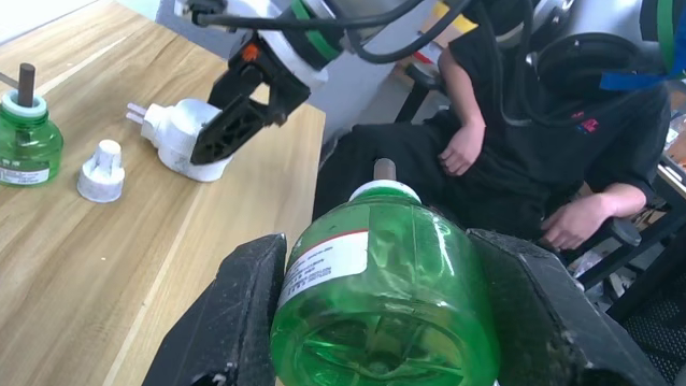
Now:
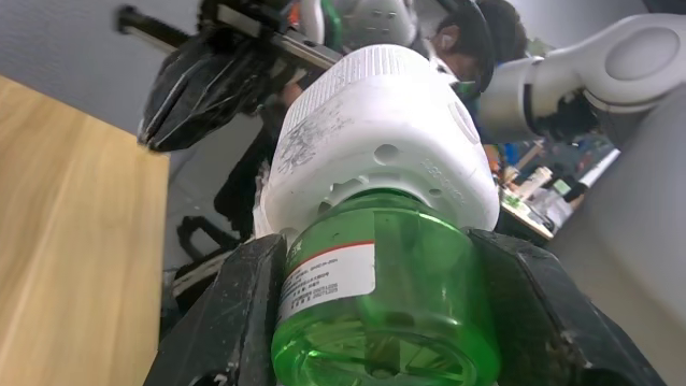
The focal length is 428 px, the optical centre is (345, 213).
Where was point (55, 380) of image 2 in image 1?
hidden
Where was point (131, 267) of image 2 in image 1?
[284, 206]
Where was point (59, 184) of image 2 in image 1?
hidden
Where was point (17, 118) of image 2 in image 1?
[198, 73]
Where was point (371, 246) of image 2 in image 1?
moved
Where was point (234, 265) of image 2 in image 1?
on the gripper
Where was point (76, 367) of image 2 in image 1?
hidden
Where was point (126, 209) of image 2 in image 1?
[283, 157]
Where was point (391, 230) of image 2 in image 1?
moved
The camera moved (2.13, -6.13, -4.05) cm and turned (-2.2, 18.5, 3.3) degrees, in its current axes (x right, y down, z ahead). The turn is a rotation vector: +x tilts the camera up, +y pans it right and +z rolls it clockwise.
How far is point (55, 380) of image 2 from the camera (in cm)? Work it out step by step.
Same point in image 1: hidden, so can't triangulate
Estimated depth ≈ 27.6 cm
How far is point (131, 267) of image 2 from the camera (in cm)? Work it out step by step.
Same point in image 1: (284, 206)
Lens distortion: small
With the camera's turn undone = (284, 206) rotated by (2.2, -18.5, -3.3) degrees = (130, 196)
Parallax in y = 196 - 267 = -71 px
Pixels from centre = 196 - 213 = -17 px
Depth = (focal length · move down - pixels from centre · move ahead) / parallax = (428 · (-6.13) - (-17) · (-4.05)) / (-71) = (-2623.64 - 68.85) / (-71) = -2692.49 / (-71) = 37.9 cm
